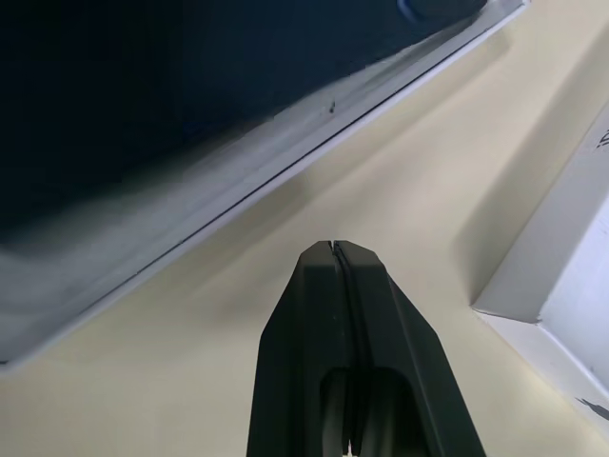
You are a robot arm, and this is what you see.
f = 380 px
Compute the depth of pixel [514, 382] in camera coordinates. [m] 0.130 metres
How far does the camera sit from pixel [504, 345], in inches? 5.2 inches
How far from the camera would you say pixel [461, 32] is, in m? 0.136 metres
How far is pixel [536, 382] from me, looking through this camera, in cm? 13.3 centimetres
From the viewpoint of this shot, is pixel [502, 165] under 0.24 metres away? Yes
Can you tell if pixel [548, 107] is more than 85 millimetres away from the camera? Yes
